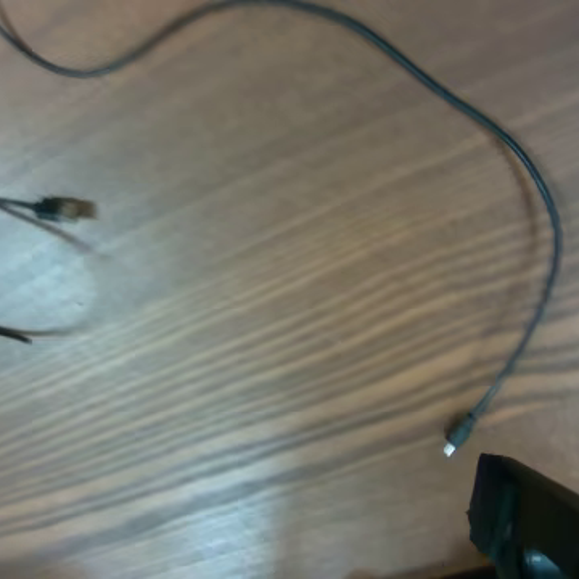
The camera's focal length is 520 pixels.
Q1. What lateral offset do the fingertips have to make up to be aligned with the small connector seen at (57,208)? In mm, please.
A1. 116mm to the left.

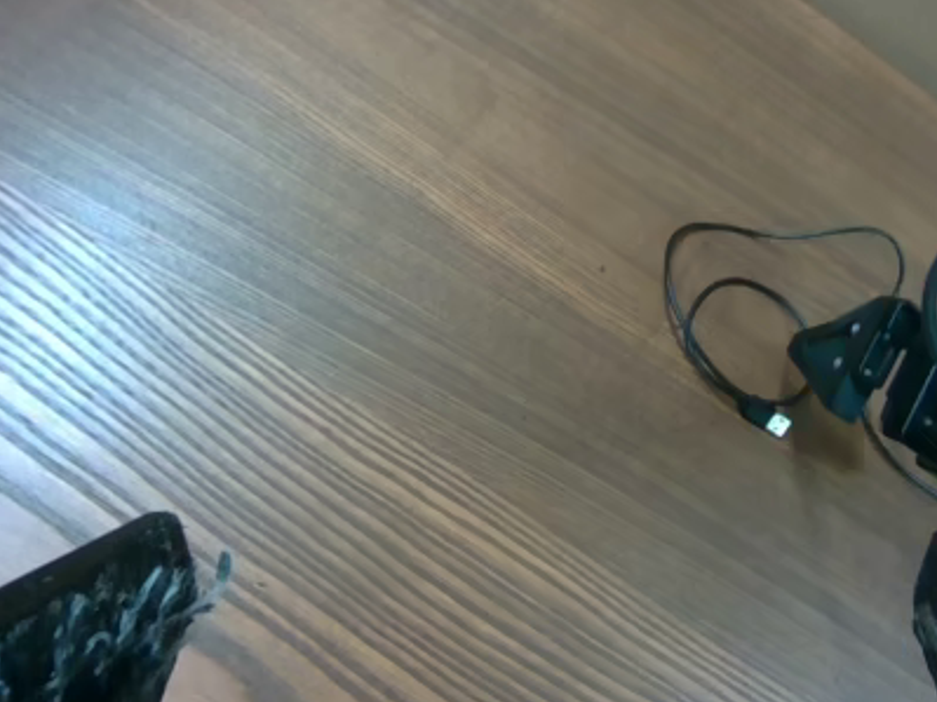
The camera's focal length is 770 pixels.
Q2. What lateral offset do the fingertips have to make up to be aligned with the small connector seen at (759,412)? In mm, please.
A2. 120mm to the right.

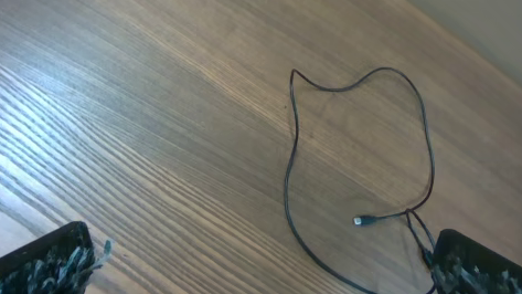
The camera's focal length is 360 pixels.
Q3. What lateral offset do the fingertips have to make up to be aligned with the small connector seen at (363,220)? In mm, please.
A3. 120mm to the right.

